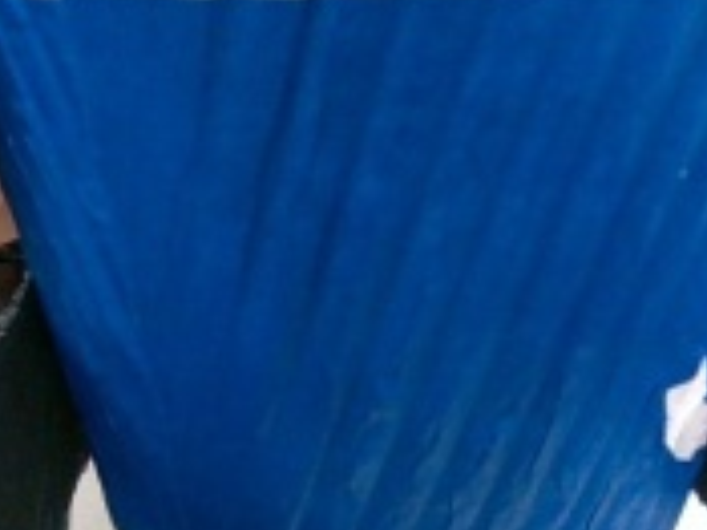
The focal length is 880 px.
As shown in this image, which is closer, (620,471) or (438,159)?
(438,159)

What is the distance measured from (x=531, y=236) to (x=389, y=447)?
2.3cm

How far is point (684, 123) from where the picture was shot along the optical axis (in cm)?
6.6

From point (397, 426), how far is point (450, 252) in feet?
0.06

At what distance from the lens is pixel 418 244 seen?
67 millimetres

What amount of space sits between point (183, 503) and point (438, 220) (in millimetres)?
40

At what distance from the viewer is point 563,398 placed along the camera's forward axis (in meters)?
0.08

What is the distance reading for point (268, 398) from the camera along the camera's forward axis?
75 millimetres

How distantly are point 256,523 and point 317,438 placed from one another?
0.041 feet

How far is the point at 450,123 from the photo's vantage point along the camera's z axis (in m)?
0.06

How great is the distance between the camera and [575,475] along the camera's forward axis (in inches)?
3.21

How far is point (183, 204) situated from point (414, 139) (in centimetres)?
1.8

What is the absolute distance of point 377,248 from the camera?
67mm

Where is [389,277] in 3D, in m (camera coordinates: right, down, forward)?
(0.003, 0.001, 0.069)

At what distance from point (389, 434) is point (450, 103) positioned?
3.0 centimetres

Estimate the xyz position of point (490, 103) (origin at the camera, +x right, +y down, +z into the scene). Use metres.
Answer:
(0.009, -0.011, 0.062)

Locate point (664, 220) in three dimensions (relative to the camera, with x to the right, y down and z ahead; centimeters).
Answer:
(2.4, -0.3, 7.0)

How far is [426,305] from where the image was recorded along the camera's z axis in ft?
0.23

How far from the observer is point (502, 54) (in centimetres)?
6.0
